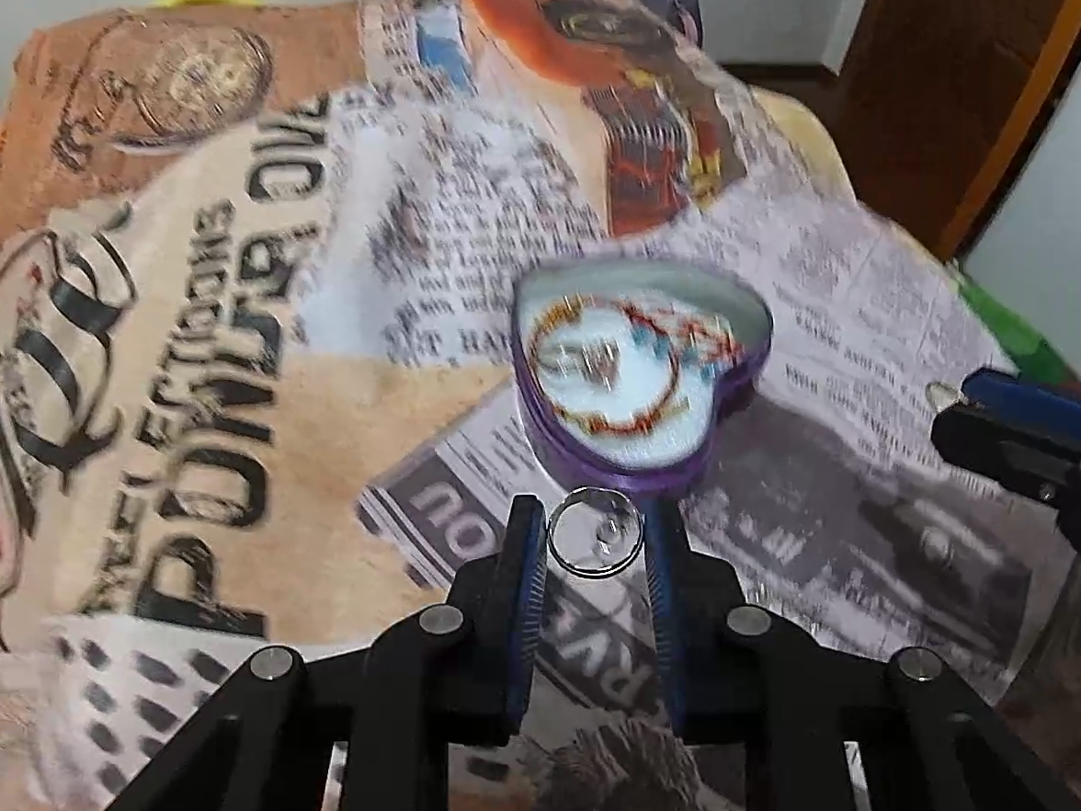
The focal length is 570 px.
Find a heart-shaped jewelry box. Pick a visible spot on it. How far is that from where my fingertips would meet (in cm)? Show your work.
Where the fingertips would meet: pixel (598, 519), depth ≈ 13.1 cm
Heart-shaped jewelry box: pixel (634, 357), depth ≈ 20.7 cm
Forward = object depth - fingertip depth = 20.7 - 13.1 = 7.6 cm
Right of the fingertips ≈ 1.3 cm
Down from the fingertips ≈ -4.0 cm
Distance = √(forward² + right² + down²) = √(7.6² + 1.3² + (-4.0)²) = 8.7 cm
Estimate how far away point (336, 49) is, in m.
0.46
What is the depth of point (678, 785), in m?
0.12
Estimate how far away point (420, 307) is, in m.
0.23
